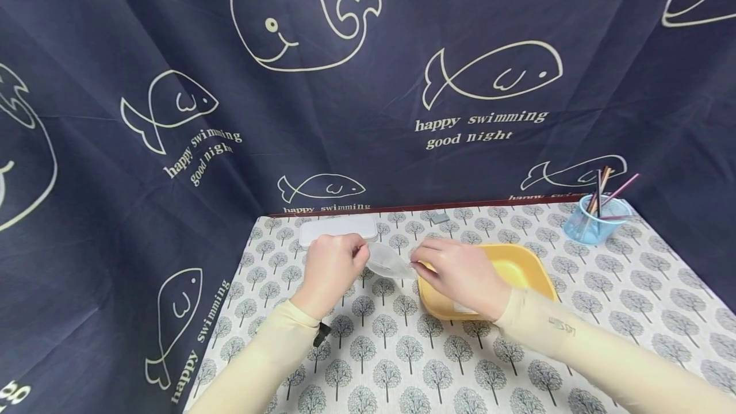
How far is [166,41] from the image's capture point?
0.467 m

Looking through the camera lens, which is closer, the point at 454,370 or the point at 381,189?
the point at 454,370

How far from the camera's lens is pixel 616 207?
679 millimetres

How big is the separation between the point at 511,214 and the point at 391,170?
0.342m

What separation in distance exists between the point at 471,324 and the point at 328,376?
292 millimetres

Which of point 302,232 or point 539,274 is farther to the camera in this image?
point 302,232

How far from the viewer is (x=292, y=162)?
2.152 feet

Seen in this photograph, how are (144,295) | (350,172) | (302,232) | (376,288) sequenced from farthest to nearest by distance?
(302,232), (350,172), (376,288), (144,295)

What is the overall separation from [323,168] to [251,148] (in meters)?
0.172

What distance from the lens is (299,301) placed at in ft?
1.178

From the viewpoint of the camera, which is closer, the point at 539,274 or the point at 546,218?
the point at 539,274

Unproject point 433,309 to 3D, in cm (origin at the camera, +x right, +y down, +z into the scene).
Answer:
(14.3, 22.8, 54.0)

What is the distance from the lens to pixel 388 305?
0.573 meters

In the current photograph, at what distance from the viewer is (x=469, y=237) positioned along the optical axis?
666 millimetres

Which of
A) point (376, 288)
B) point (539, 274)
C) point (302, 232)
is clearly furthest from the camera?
point (302, 232)

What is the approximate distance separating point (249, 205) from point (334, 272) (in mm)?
505

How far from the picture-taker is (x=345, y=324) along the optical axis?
1.828 ft

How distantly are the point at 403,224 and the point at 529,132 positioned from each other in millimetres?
365

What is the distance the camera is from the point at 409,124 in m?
0.543

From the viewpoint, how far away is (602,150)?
580 mm

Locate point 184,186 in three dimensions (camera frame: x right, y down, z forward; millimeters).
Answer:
(-361, -47, 552)

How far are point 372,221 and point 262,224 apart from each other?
0.322 meters

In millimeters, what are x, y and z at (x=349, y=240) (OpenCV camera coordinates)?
(-17, 54, 382)
